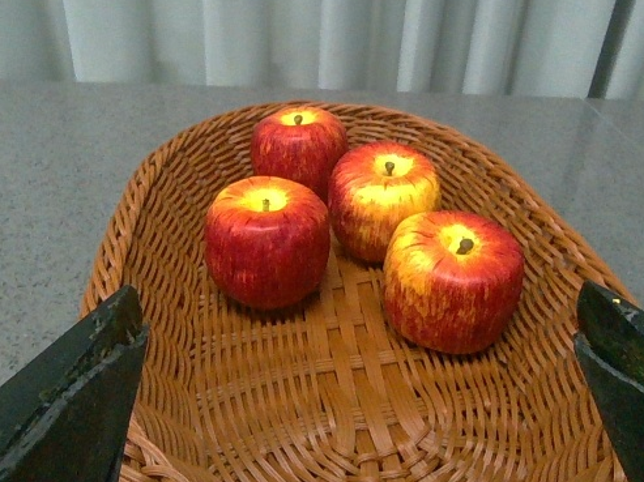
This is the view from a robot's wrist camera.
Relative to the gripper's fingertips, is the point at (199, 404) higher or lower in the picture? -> lower
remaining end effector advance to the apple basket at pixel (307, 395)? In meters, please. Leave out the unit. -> 0.087
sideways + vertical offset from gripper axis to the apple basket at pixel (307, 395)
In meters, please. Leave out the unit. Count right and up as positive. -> [-0.006, -0.144]
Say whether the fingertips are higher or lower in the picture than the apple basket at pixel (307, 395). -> higher
